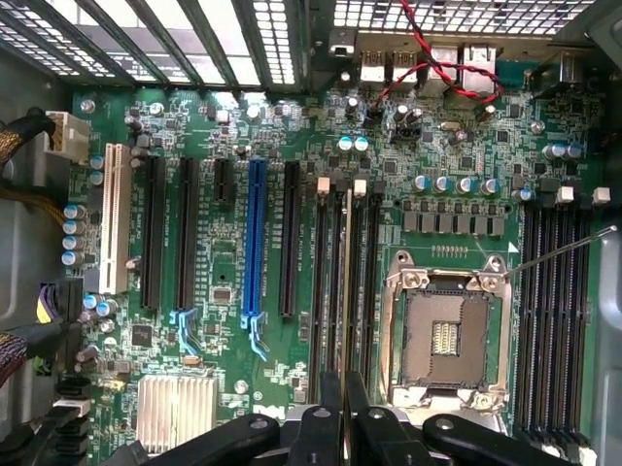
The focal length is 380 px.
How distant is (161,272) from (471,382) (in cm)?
19.8

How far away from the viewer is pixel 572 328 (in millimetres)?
228

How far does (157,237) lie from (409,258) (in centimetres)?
15.1

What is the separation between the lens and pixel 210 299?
231 millimetres

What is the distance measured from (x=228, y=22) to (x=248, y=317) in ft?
0.490

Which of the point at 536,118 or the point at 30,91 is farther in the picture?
the point at 536,118

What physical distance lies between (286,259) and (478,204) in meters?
0.119

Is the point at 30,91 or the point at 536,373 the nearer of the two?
the point at 30,91

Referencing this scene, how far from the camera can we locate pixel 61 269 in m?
0.231

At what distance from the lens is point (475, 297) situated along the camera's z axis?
228 millimetres

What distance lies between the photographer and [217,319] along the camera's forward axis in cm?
23.1

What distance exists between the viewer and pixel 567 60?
0.666 feet

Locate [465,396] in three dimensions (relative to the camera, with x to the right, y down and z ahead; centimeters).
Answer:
(9.3, 9.6, 22.8)

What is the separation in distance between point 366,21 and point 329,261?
12.9 centimetres

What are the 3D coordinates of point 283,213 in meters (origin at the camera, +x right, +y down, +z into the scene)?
(-0.016, -0.014, 0.227)

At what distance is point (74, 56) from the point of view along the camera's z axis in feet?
0.638

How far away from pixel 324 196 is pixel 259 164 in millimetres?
43

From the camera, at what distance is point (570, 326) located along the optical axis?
0.228m

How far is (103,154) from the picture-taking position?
0.230 metres

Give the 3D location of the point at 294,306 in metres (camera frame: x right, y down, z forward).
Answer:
(-0.009, 0.041, 0.229)
